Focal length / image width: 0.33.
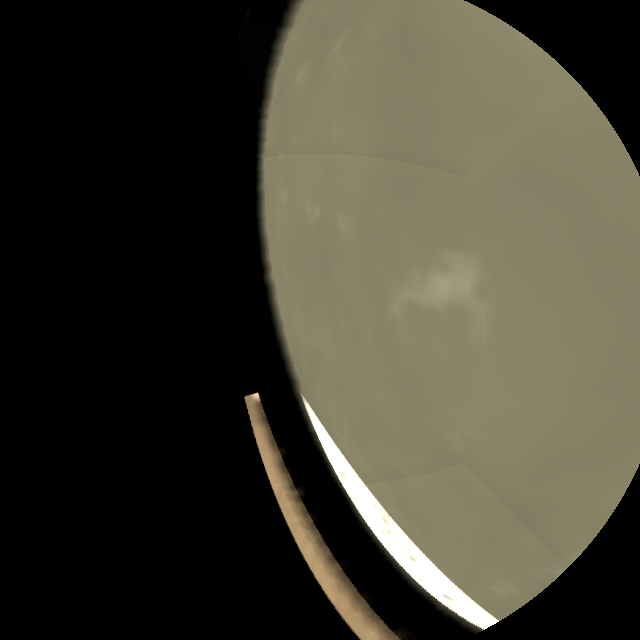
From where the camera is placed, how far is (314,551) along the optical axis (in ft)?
2.207

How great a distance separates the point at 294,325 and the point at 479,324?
0.346 meters

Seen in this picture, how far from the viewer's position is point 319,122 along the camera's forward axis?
15.3cm

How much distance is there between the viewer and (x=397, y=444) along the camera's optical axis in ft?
0.563

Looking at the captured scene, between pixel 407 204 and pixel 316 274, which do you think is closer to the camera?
pixel 407 204

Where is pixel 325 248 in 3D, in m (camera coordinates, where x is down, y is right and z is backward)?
(-0.077, 0.006, -0.218)

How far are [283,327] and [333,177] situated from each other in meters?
0.384

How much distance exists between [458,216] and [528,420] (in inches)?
4.30

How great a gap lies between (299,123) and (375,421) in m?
0.372

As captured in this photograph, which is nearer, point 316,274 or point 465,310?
point 465,310

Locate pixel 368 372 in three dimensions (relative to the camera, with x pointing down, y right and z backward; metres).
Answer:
(0.051, 0.047, -0.197)

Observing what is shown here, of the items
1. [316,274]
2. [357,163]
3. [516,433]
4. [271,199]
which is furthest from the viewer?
[271,199]

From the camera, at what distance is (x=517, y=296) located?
0.208 feet

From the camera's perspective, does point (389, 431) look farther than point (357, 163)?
Yes

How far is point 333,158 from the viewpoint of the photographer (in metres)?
0.157

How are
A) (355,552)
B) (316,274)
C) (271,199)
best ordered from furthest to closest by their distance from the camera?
(271,199) > (316,274) > (355,552)

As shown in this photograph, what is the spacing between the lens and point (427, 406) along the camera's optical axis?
5.13 inches

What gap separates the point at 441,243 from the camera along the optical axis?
0.314 feet

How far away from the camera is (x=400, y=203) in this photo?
0.112 meters

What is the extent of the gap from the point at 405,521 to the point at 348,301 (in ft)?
0.972

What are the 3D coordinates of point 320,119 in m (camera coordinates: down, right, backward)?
(-0.209, 0.001, -0.150)

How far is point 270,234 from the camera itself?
427 mm

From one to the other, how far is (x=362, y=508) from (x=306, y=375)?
0.318 m
